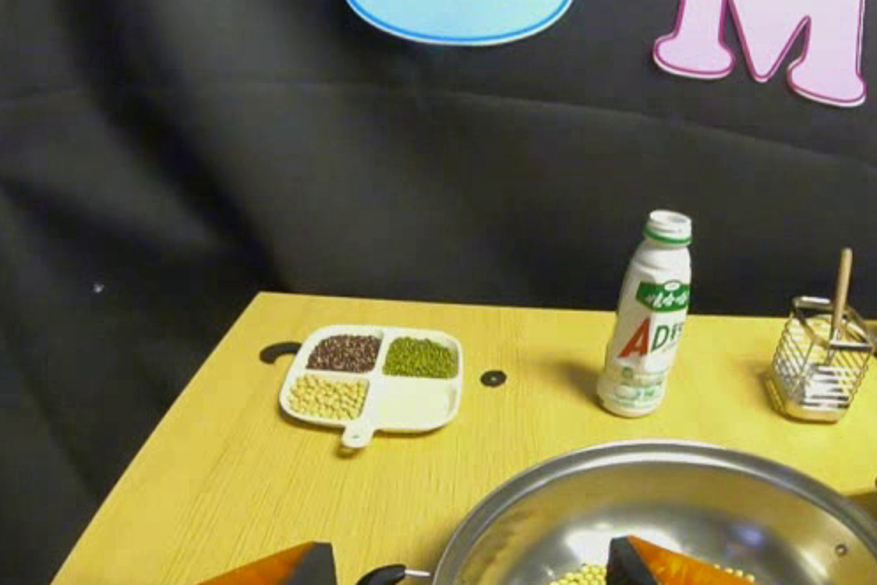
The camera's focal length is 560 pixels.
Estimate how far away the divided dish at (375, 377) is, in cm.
51.2
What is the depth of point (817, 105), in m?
0.665
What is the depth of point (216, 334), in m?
0.707
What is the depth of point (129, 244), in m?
0.621
